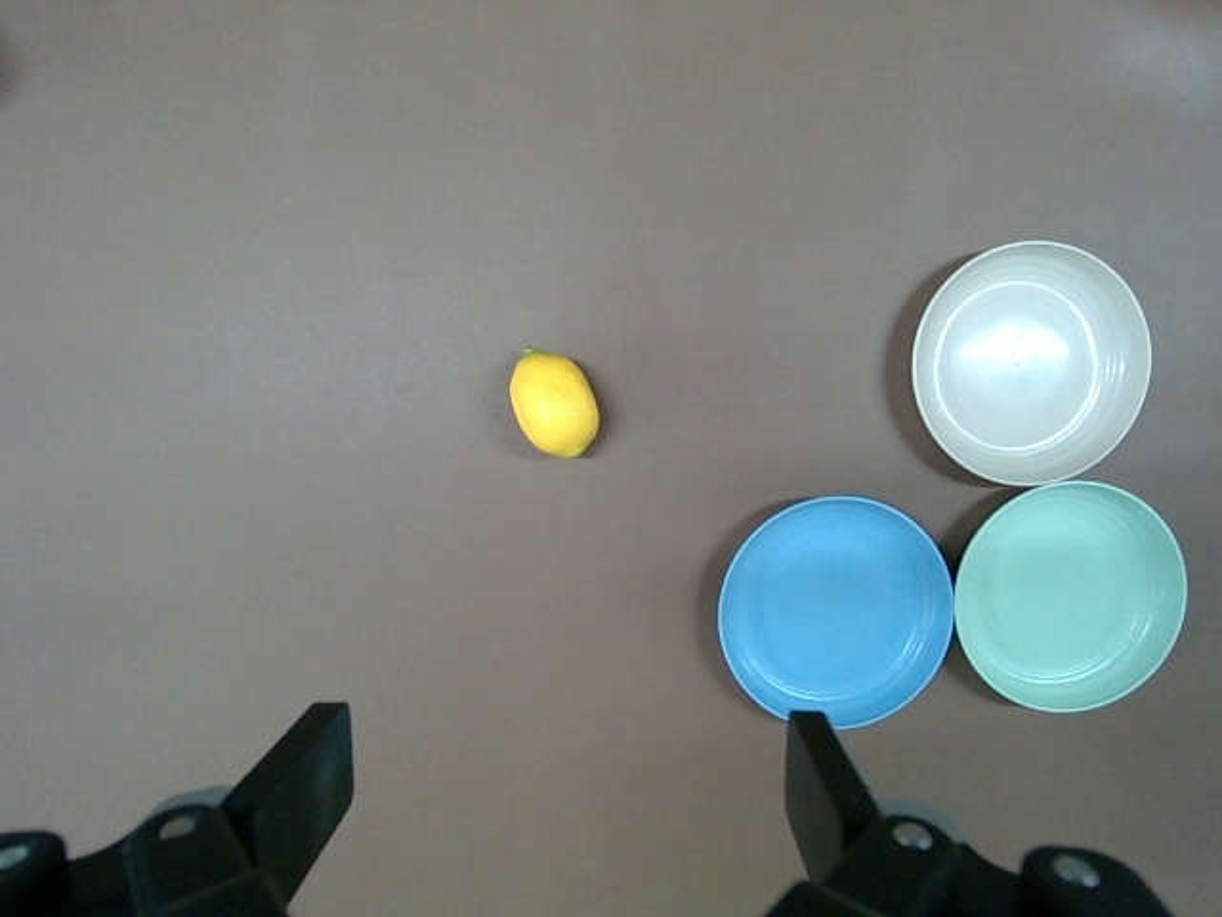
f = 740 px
left or right: which way does the plate near [837, 600] go to reach the lemon near [548, 386]?
Left.
Assuming the lemon near [548, 386] stays put, should the plate near [837, 600] be carried down or up in the picture to reach it?
Up.
Does the lemon near [548, 386] measure wider than 100 millimeters?
No.
